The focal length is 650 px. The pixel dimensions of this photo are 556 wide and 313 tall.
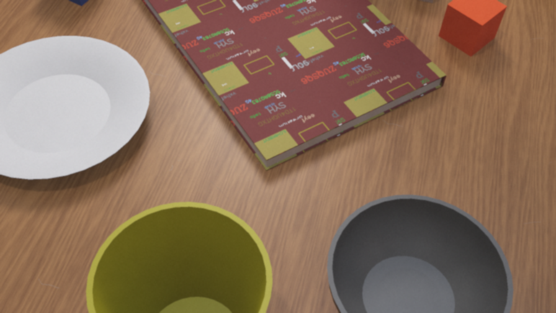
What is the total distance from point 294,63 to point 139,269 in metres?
0.223

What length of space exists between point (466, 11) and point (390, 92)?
0.099 meters

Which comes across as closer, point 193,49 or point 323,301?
point 323,301

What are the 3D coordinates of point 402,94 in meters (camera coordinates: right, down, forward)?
(0.095, -0.048, 0.496)

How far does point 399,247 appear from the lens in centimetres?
42.2

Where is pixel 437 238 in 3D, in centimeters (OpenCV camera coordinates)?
(10.3, 5.3, 41.8)

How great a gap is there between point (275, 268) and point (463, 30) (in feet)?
0.850

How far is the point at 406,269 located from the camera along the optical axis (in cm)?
41.7

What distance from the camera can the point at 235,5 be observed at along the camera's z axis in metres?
0.553

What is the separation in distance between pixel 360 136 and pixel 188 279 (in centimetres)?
17.6

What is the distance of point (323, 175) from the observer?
0.465m

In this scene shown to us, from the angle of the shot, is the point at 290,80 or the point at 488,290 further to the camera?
the point at 290,80

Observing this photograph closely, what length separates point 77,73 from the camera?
1.683 ft

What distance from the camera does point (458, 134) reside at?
1.610 feet

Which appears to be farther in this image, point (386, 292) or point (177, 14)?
point (177, 14)

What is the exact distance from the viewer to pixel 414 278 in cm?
41.3

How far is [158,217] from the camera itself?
13.60 inches
